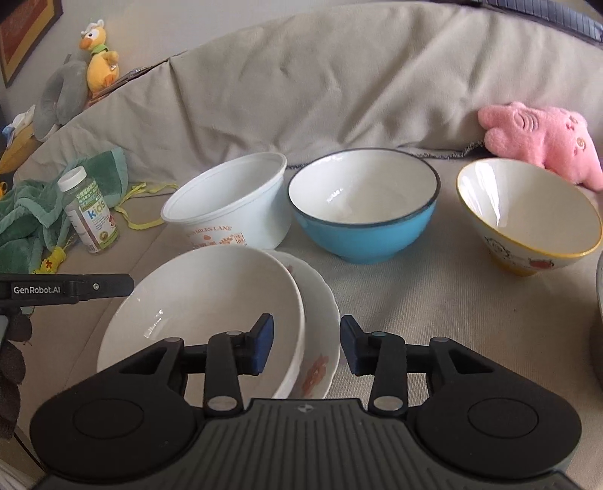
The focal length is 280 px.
Depth check: which is nearer the camera, the yellow-rimmed bowl @ (527, 218) or the floral plate @ (321, 338)? Tell me briefly.

The floral plate sits closer.

What's the depth of the large white bowl @ (202, 297) in this frame? Answer in inches. Tell me briefly.

7.8 inches from the camera.

How far away does the surface at (85, 142) sit from the point where this was shot? Answer in inches. Tell me briefly.

About 22.1 inches from the camera.

distance camera the white plastic tub @ (233, 204)
Answer in inches. Tell me briefly.

Approximately 9.2 inches.

Along the viewing direction, how far away is the surface at (371, 266)? Answer in inches. Tell me briefly.

Its depth is about 10.1 inches.

